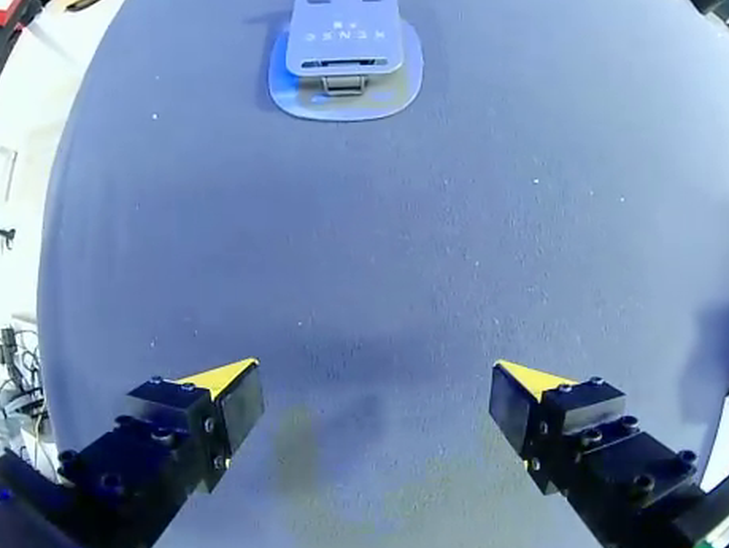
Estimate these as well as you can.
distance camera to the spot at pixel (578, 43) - 16 cm
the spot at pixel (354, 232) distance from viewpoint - 15 cm
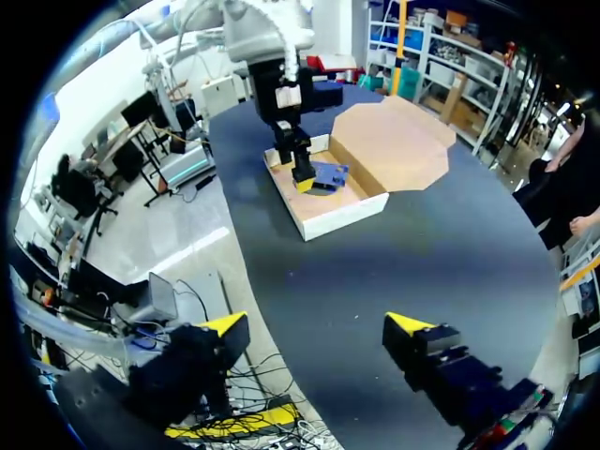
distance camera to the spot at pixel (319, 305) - 24 cm
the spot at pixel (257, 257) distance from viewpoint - 28 cm
